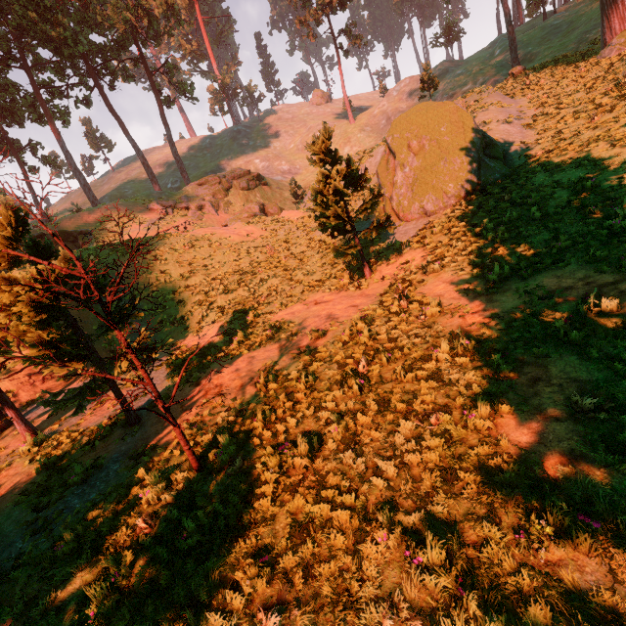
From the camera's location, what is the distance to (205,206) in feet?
113

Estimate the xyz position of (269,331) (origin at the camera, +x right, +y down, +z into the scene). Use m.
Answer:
(-1.67, 0.69, 12.00)

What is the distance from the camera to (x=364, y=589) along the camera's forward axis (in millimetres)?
3670

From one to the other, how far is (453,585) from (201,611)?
3195 mm

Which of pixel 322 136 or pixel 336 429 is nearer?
pixel 336 429

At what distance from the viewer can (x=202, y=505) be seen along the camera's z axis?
5.34 metres

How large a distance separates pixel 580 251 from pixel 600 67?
1979 centimetres

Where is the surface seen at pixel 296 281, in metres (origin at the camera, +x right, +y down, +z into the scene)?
(-0.84, -1.65, 16.23)

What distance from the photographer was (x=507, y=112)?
17.0 meters

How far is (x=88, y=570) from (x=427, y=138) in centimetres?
1834

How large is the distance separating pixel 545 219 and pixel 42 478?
53.1 ft

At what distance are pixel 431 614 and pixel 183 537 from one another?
3.73m

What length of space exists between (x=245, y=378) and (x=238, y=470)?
365 cm

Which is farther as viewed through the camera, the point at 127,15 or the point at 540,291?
the point at 127,15

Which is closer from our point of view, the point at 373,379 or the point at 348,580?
the point at 348,580

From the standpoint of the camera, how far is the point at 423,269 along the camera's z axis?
12008 millimetres

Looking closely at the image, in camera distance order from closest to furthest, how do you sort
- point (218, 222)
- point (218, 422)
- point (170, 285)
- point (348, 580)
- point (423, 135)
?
point (348, 580) → point (218, 422) → point (423, 135) → point (170, 285) → point (218, 222)

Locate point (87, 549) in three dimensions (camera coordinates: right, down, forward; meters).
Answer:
(-3.69, 3.87, 5.13)

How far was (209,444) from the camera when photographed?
22.1 ft

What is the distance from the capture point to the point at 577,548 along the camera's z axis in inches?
136

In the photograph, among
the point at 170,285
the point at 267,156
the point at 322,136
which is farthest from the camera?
the point at 267,156

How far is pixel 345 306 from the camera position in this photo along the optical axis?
12.1 m

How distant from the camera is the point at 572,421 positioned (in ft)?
15.4
